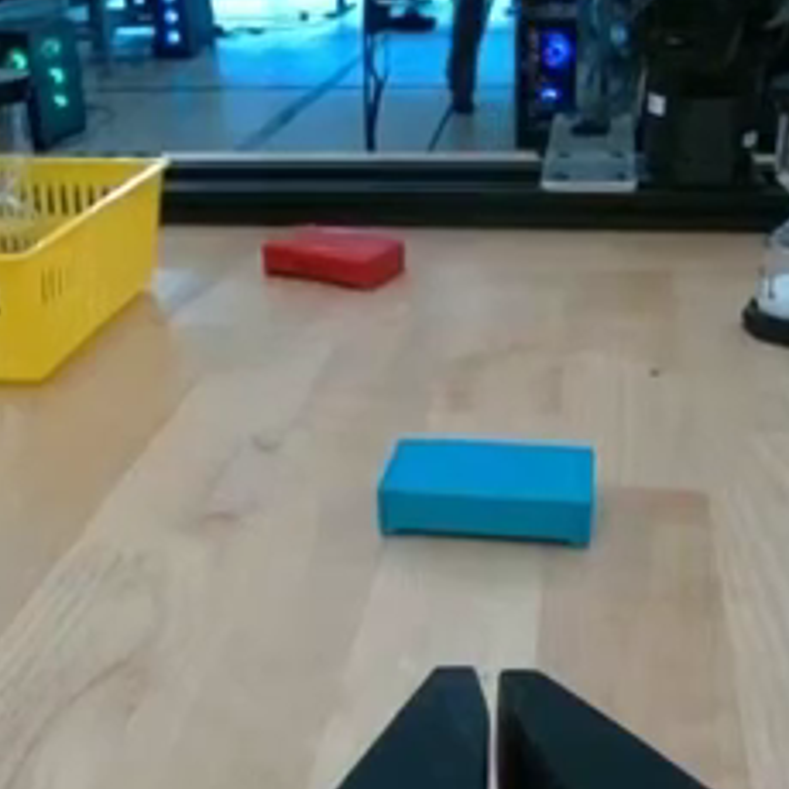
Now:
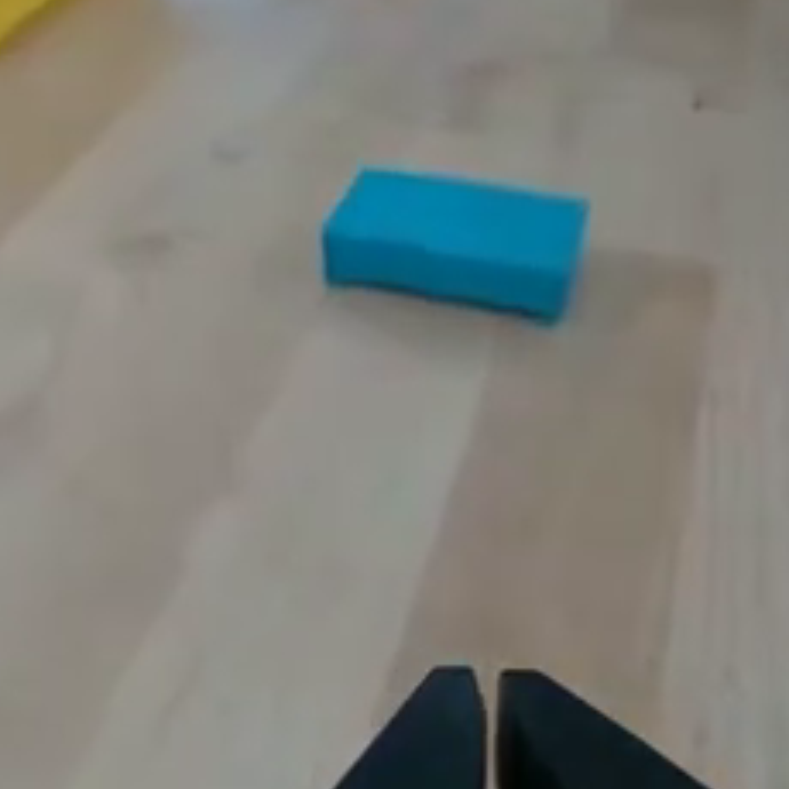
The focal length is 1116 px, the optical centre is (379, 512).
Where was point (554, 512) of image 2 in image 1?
[624, 693]
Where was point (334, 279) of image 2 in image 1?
[389, 530]
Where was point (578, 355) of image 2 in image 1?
[609, 569]
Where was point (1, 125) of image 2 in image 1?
[63, 438]
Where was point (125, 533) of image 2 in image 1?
[251, 749]
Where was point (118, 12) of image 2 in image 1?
[144, 345]
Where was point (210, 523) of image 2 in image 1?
[326, 733]
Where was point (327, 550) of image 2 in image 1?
hidden
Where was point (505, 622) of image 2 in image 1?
hidden
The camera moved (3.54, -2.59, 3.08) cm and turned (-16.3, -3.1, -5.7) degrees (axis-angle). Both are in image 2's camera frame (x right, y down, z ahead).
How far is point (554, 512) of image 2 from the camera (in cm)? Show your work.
In image 1: (624, 693)
Lens distortion: small
With the camera's turn undone = (624, 693) rotated by (16.3, 3.1, 5.7) degrees = (683, 401)
Shift in x = 683 - 554 = 129 px
Pixels from centre = 683 - 379 = 304 px
Depth = (focal length * move right - pixels from centre * move ahead) / shift = (1116 * 3.54 - 304 * 3.08) / 129 = (3950.64 - 936.32) / 129 = 3014.32 / 129 = 23.4 cm
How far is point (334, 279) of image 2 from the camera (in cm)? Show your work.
In image 1: (389, 530)
Lens distortion: small
With the camera's turn undone = (389, 530) rotated by (16.3, 3.1, 5.7) degrees = (466, 209)
Shift in x = 466 - 334 = 132 px
Pixels from centre = 466 - 379 = 87 px
Depth = (focal length * move right - pixels from centre * move ahead) / shift = (1116 * 3.54 - 87 * 3.08) / 132 = (3950.64 - 267.96) / 132 = 3682.68 / 132 = 27.9 cm
